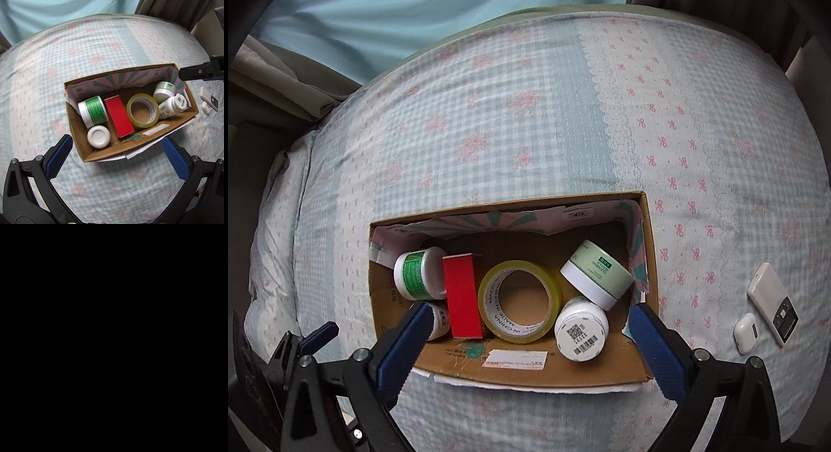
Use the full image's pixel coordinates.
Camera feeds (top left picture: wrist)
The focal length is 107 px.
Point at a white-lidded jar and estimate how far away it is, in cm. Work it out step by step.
Position in the image: (99, 137)
Opposite edges: (87, 137), (110, 137)
Span in the image = 110 − 87 = 23 px
Physical span ≈ 5.2 cm
Distance = focal length × physical span ÷ span in the image = 107 × 5.2 ÷ 23 = 24.2 cm
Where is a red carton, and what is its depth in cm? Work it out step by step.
Position in the image: (119, 119)
Opposite edges: (111, 97), (126, 135)
Span in the image = √((126 − 111)² + (135 − 97)²) = 41 px
Physical span ≈ 10.2 cm
Distance = focal length × physical span ÷ span in the image = 107 × 10.2 ÷ 41 = 26.6 cm
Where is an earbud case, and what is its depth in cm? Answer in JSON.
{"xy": [205, 107], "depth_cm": 35.8}
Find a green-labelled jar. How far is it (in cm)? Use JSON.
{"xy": [93, 111], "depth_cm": 23.3}
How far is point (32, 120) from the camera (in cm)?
26.8
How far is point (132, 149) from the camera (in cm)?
19.2
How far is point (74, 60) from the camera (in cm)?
34.5
